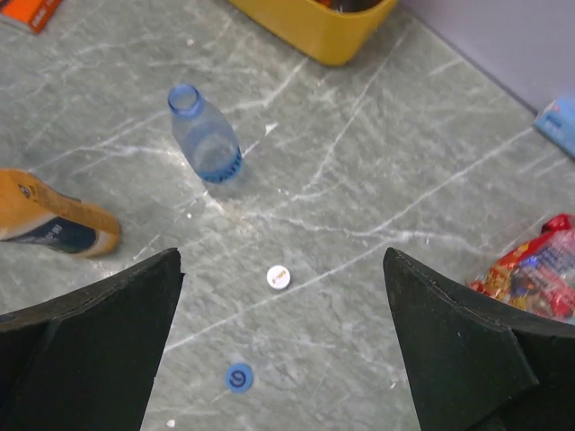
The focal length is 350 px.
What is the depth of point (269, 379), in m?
0.42
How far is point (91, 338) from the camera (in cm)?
8.5
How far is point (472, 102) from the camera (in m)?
0.52
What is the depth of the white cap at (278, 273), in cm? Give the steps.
True size: about 3.0 cm
Edges: (278, 265), (278, 289)
Apparent size = 289 - 265 = 24 px
Depth = focal length * true size / apparent size = 350 * 3.0 / 24 = 43.8 cm
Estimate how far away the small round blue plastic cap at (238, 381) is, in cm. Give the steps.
True size: about 3.2 cm
Edges: (238, 364), (238, 392)
Apparent size = 392 - 364 = 28 px
Depth = focal length * true size / apparent size = 350 * 3.2 / 28 = 40.0 cm
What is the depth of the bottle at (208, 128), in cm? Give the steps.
True size: about 5.5 cm
Edges: (179, 145), (226, 119)
Apparent size = sqrt((226 - 179)^2 + (145 - 119)^2) = 54 px
Depth = focal length * true size / apparent size = 350 * 5.5 / 54 = 35.6 cm
